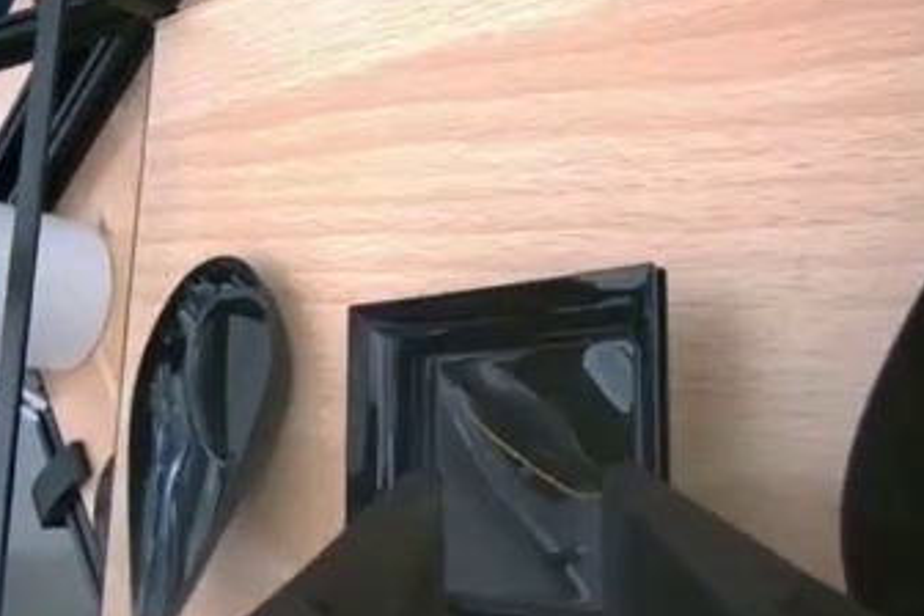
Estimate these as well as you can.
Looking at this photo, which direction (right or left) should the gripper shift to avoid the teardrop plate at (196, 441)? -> right
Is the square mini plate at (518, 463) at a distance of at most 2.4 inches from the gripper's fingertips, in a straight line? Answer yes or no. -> yes
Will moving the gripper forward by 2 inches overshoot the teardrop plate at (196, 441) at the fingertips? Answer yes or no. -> no
